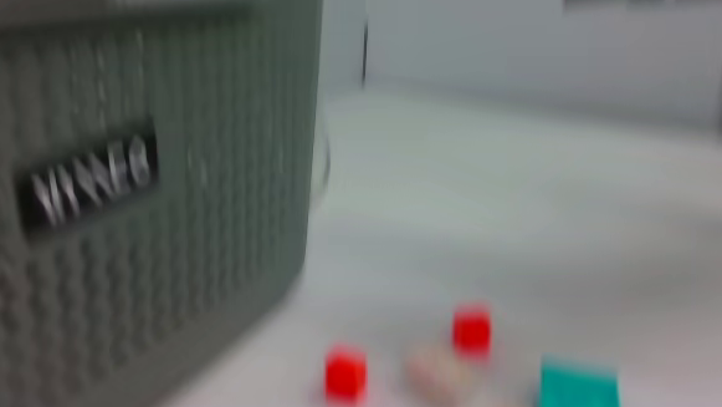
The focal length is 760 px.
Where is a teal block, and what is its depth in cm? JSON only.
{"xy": [579, 397], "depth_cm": 31.0}
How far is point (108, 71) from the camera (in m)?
0.245
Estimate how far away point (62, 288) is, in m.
0.244
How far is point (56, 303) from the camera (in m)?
0.243
